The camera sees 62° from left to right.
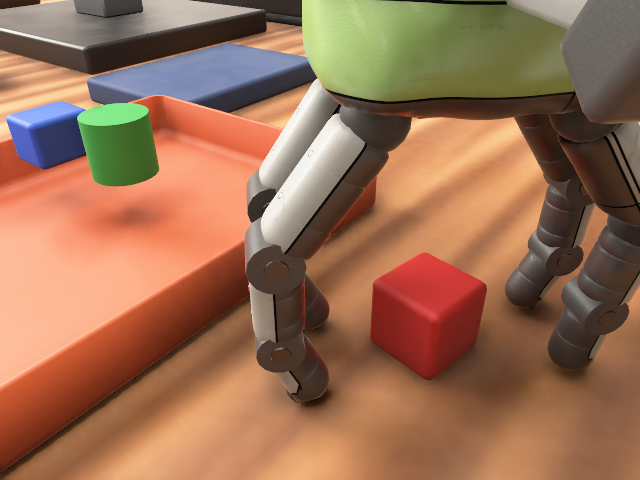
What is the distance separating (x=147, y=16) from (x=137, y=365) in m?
0.620

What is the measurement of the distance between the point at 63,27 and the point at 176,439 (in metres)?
0.614

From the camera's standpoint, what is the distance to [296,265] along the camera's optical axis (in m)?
0.152

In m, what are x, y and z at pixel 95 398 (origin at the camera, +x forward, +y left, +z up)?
(0.186, 0.079, -0.056)

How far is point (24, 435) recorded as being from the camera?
0.167 m

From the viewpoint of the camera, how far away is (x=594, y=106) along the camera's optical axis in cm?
8.1

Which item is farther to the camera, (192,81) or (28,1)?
(28,1)

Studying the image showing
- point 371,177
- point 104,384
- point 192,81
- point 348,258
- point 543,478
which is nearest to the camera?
point 371,177

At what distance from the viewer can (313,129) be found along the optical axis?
170mm

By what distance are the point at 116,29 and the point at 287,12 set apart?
0.971 feet

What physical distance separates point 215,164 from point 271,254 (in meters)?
0.226

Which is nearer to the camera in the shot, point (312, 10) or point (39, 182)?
point (312, 10)

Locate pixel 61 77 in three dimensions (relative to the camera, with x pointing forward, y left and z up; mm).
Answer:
(558, 272, 171)

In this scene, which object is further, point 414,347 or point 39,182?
point 39,182

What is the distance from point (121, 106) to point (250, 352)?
15.0cm

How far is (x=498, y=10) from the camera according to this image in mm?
115

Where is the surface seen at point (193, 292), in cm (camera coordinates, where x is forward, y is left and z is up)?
(20.8, 5.0, -2.1)

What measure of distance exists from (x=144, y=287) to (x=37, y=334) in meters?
0.047

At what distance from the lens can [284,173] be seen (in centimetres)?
17.7

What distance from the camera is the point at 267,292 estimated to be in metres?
0.156

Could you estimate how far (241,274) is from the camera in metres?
0.229

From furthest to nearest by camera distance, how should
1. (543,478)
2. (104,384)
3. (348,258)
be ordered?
1. (348,258)
2. (104,384)
3. (543,478)

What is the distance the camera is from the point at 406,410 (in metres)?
0.188
